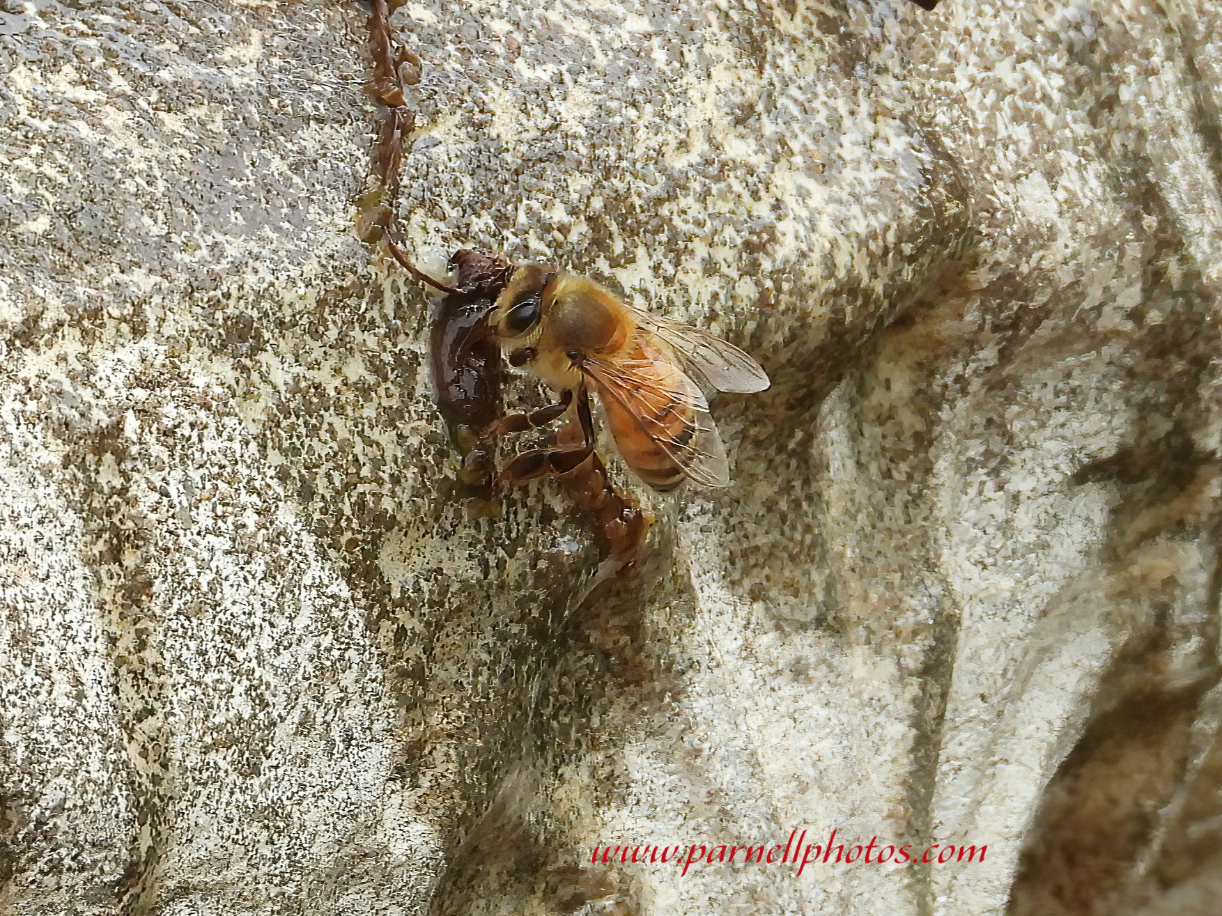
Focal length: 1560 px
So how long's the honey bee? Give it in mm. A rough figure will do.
13mm
